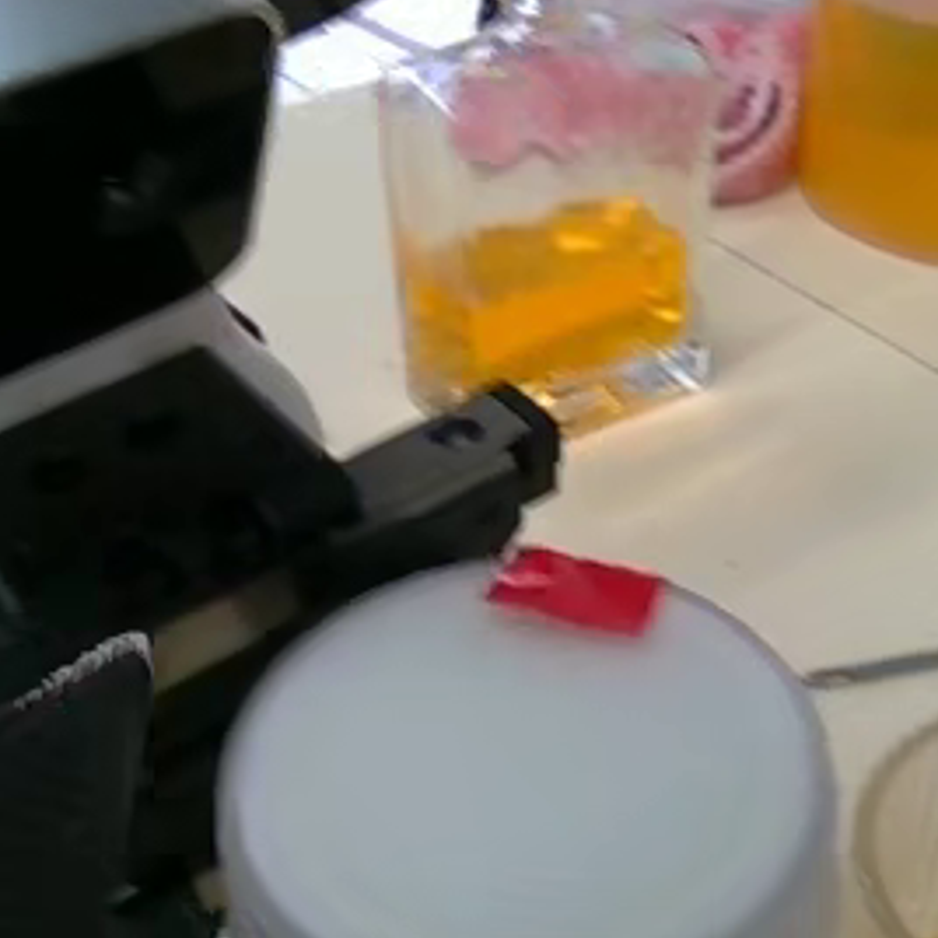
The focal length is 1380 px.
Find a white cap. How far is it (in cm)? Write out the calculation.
Location: (526, 845)
Opposite edges: (225, 866), (835, 916)
Span in the image = sqrt((835 - 225)^2 + (916 - 866)^2) = 612 px
True span ≈ 4.0 cm
Distance = focal length * true span / span in the image = 1380 * 4.0 / 612 = 9.0 cm
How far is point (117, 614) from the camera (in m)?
0.129
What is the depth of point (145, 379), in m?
0.137
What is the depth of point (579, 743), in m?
0.091
